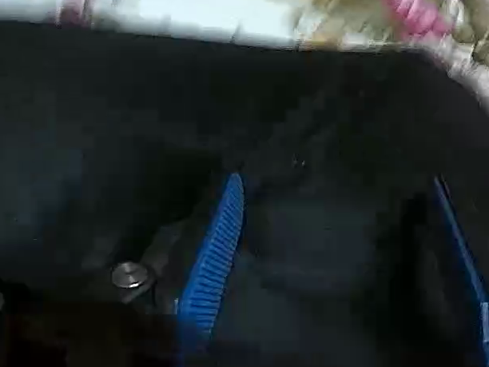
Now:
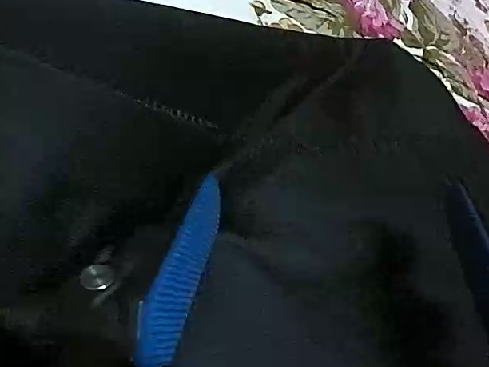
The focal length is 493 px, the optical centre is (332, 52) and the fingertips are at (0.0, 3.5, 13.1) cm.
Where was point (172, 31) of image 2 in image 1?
[187, 62]
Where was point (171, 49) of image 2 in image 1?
[190, 76]
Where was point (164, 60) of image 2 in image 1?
[184, 87]
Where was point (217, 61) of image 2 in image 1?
[236, 85]
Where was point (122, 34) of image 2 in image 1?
[140, 67]
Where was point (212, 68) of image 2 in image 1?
[231, 91]
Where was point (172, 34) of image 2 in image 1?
[188, 64]
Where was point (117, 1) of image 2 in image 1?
[127, 38]
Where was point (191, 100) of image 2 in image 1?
[211, 122]
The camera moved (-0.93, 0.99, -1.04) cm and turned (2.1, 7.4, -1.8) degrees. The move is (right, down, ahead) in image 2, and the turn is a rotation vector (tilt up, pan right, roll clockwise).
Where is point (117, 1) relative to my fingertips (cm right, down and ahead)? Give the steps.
Match in image 1: (127, 38)
Lens distortion: too large to triangulate
Depth ≈ 14.7 cm
Right of the camera ≈ -6.9 cm
Down from the camera ≈ -1.6 cm
From the fingertips = (right, down, depth) - fingertips = (-6.9, -1.6, 14.7) - (0.0, 3.5, 13.1) = (-6.9, -5.1, 1.6) cm
Between the fingers? no
